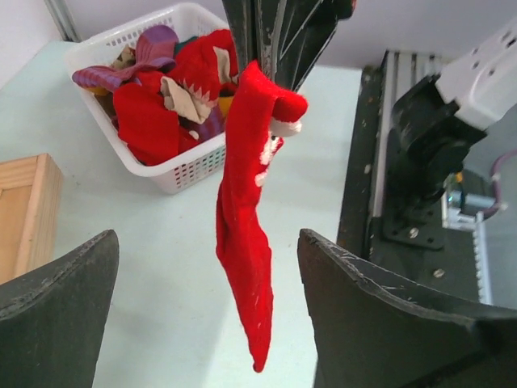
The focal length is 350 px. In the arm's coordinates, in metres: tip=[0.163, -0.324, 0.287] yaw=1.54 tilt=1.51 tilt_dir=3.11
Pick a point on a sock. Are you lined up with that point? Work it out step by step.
Sock: at (263, 100)
Going straight down, the gripper lands at: (246, 363)
Offset right in the picture: about 0.029 m
Offset up in the picture: about 0.038 m
Picture right, in the arm's axes = (cos(yaw), sin(yaw)) = (cos(1.54), sin(1.54)) = (0.031, 1.000)
Picture up, in the arm's axes = (-sin(yaw), cos(yaw)) = (-1.000, 0.031)
Move = offset right * picture right + offset up * picture up = 0.029 * (0.031, 1.000) + 0.038 * (-1.000, 0.031) = (-0.037, 0.030) m
Target = tip + move = (0.163, -0.324) + (-0.037, 0.030) = (0.126, -0.294) m
Distance to move = sqrt((-0.037)^2 + 0.030^2) = 0.048 m
Lined up (within 0.02 m)? 0.048 >= 0.02, so no
